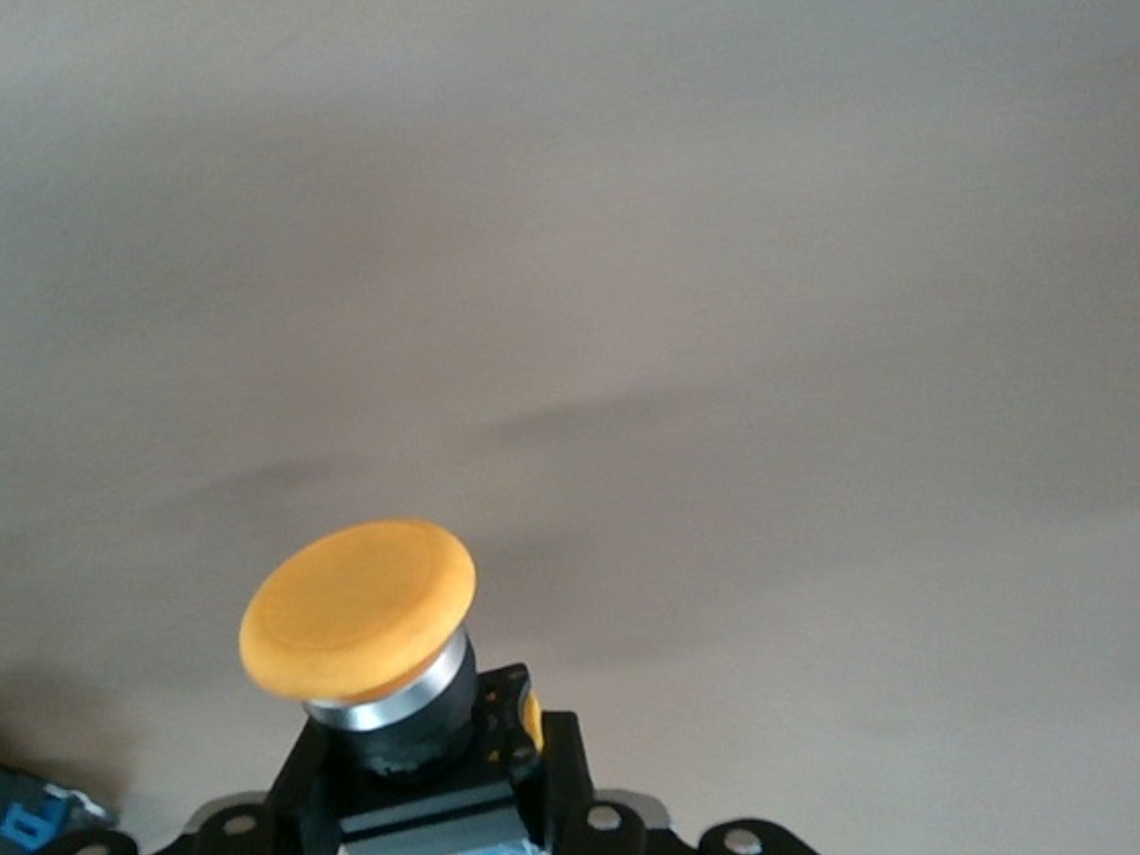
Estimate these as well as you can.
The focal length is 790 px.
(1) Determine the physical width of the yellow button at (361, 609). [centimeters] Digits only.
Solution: 3.9
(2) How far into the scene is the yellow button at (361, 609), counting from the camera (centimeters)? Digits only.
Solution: 12.4
